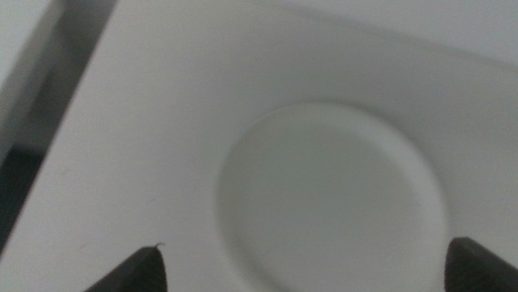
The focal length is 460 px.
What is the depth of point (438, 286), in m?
0.383
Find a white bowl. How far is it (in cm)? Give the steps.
Position in the image: (329, 213)
Endpoints: (216, 215), (446, 215)
Span in the image = 446 − 216 = 230 px
Real span ≈ 20.3 cm
Distance from the camera = focal length × real span ÷ span in the image = 460 × 20.3 ÷ 230 = 40.6 cm
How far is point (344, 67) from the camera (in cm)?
46.7
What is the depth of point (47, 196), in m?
0.357
